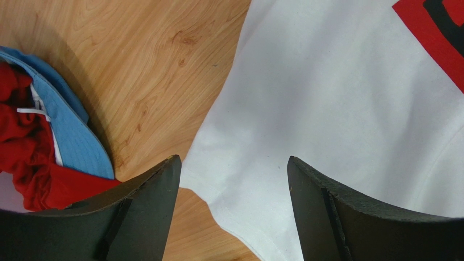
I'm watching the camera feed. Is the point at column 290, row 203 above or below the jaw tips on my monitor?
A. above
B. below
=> B
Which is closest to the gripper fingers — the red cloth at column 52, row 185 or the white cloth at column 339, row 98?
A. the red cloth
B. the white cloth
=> B
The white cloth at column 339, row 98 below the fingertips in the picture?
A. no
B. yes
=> A
